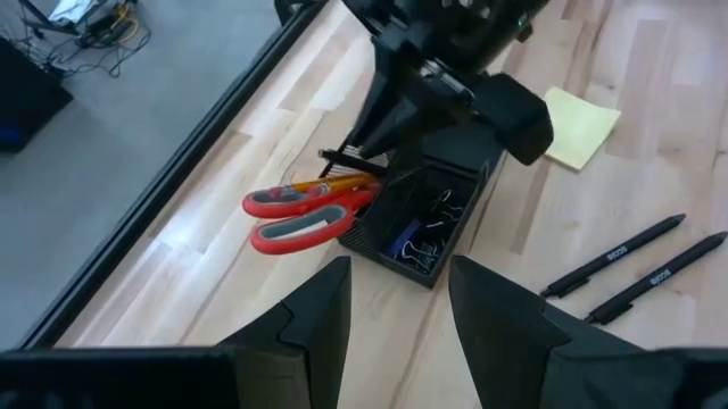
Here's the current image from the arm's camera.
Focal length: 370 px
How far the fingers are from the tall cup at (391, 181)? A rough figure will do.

0.21 m

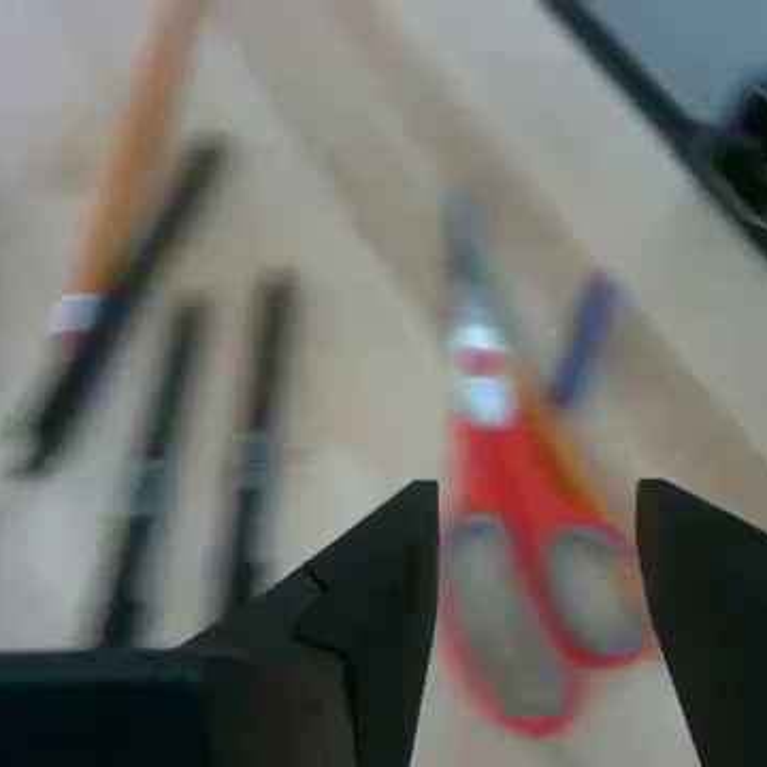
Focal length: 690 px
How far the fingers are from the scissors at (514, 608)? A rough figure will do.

0.12 m

